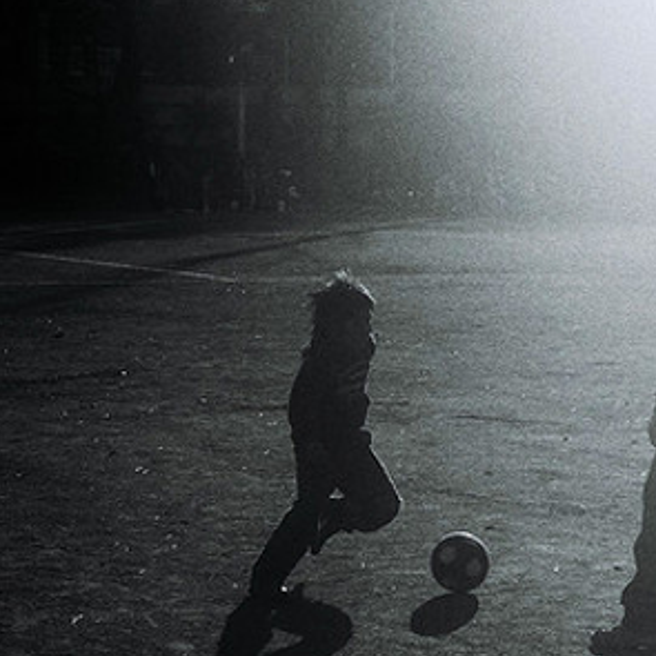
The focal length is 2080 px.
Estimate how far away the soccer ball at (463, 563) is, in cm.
815.6
